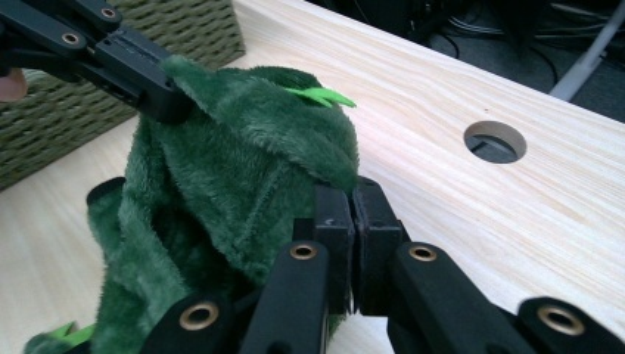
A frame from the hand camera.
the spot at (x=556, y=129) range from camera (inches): 10.6
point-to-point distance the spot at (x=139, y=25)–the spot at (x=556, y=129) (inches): 14.9
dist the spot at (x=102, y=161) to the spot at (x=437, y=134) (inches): 12.3
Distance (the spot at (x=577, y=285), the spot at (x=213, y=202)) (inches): 8.8
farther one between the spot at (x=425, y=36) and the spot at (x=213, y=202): spot at (x=425, y=36)
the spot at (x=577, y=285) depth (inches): 7.8
